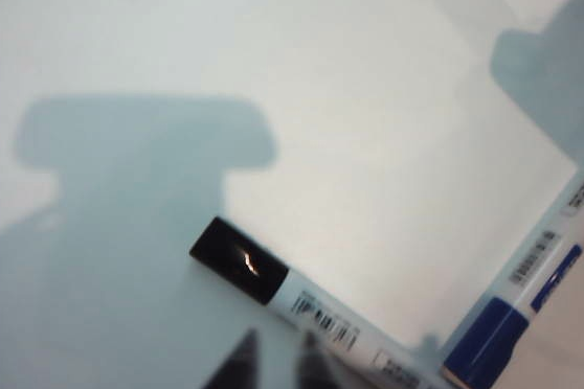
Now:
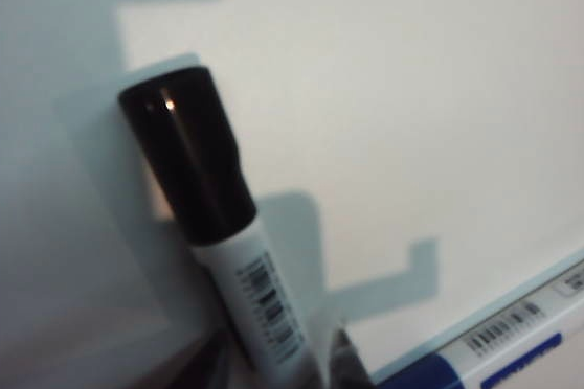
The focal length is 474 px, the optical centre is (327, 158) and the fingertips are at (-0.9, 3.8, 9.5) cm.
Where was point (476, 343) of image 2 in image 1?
[517, 277]
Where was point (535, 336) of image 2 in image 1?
[557, 254]
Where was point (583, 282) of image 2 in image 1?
[581, 199]
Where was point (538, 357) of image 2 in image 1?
[568, 268]
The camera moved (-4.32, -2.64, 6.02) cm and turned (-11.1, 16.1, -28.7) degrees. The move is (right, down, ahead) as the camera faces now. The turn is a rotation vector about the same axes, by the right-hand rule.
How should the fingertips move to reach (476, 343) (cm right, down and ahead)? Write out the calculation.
In image 1: (517, 277)
Lens distortion: small
Corrected for the turn = (517, 277) rotated by (11.1, -16.1, 28.7) degrees = (325, 220)
Disparity in x = 325 - 476 = -151 px
Pixels from centre = 325 - 327 = -2 px
Depth = (focal length * move right - pixels from centre * move ahead) / disparity = (474 * (-4.32) - (-2) * 6.02) / (-151) = (-2047.68 - (-12.04)) / (-151) = -2035.64 / (-151) = 13.5 cm
Right of the camera = (x - centre x) * depth / focal length = (476 - 327) * 13.5 / 474 = 4.2 cm
Down from the camera = (y - centre y) * depth / focal length = (343 - 158) * 13.5 / 474 = 5.3 cm
From the fingertips = (right, down, depth) - fingertips = (4.2, 5.3, 13.5) - (-0.9, 3.8, 9.5) = (5.1, 1.5, 4.0) cm
Between the fingers? no
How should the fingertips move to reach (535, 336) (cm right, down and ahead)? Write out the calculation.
In image 1: (557, 254)
Lens distortion: small
Corrected for the turn = (557, 254) rotated by (11.1, -16.1, 28.7) degrees = (365, 217)
Disparity in x = 365 - 535 = -170 px
Pixels from centre = 365 - 327 = 38 px
Depth = (focal length * move right - pixels from centre * move ahead) / disparity = (474 * (-4.32) - 38 * 6.02) / (-170) = (-2047.68 - 228.76) / (-170) = -2276.44 / (-170) = 13.4 cm
Right of the camera = (x - centre x) * depth / focal length = (535 - 327) * 13.4 / 474 = 5.9 cm
Down from the camera = (y - centre y) * depth / focal length = (336 - 158) * 13.4 / 474 = 5.0 cm
From the fingertips = (right, down, depth) - fingertips = (5.9, 5.0, 13.4) - (-0.9, 3.8, 9.5) = (6.8, 1.2, 3.9) cm
Between the fingers? no
